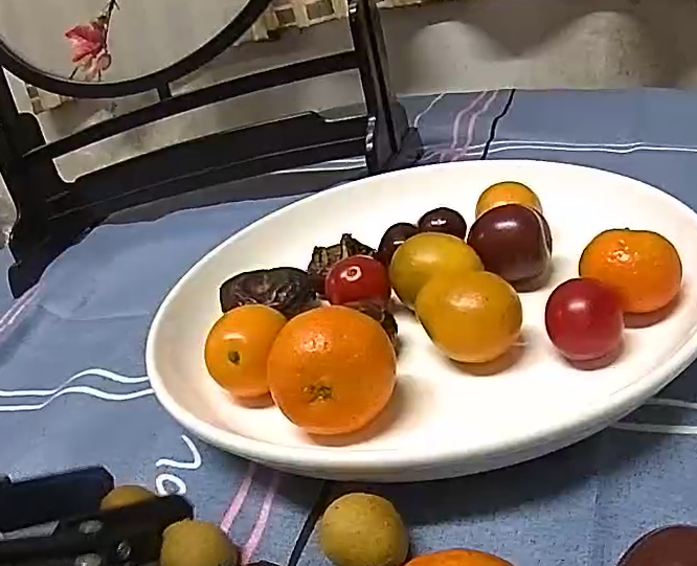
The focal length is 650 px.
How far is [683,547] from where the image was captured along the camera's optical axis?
0.12 meters

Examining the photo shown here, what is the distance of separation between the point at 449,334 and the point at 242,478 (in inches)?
3.75

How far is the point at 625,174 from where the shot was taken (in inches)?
16.31

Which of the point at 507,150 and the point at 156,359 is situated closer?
the point at 156,359

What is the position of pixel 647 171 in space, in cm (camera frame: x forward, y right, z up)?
(41.1, 20.0, 8.7)

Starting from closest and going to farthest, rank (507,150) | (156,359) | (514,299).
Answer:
(514,299) → (156,359) → (507,150)

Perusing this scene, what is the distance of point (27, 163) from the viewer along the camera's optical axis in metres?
0.56

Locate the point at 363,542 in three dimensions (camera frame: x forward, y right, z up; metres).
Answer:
(0.173, 0.003, -0.073)

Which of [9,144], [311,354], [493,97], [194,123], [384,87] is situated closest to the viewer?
[311,354]

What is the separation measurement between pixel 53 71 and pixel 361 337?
42.8 centimetres

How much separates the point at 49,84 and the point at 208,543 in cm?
45.3

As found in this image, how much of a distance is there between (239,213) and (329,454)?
35.5 centimetres

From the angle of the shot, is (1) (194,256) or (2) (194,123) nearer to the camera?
(1) (194,256)

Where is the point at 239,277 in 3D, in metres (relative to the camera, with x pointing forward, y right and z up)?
(0.317, -0.054, 0.004)

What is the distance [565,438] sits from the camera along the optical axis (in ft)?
0.57

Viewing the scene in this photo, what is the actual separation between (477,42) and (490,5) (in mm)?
71

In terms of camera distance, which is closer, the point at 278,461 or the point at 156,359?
the point at 278,461

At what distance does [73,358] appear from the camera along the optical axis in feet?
1.22

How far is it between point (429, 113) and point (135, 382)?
0.39 m

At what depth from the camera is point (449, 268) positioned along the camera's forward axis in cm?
26.9

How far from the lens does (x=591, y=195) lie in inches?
13.01

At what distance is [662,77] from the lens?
3.225ft

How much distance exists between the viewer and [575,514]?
0.585 ft
